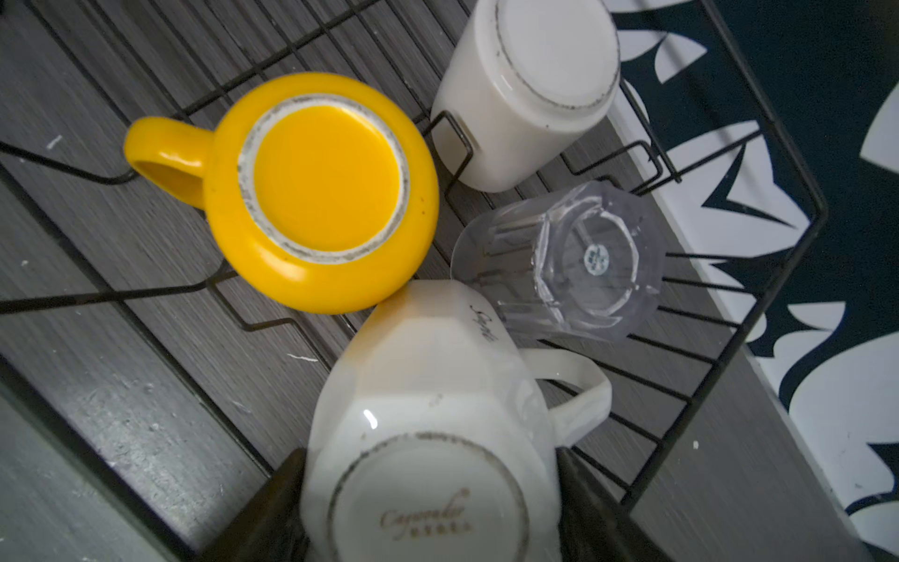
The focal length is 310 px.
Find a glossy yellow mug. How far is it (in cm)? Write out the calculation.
Position in the image: (310, 178)
Endpoints: (221, 250), (380, 93)
Apparent span = sqrt((380 - 221)^2 + (250 - 93)^2) = 223 px
Physical span: about 6.9 cm
Depth = focal length * physical span / apparent span = 310 * 6.9 / 223 = 9.6 cm
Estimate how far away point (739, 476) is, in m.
0.31
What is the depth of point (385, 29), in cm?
23.7
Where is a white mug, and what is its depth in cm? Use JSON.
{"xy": [432, 478], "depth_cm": 6.5}
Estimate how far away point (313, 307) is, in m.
0.10
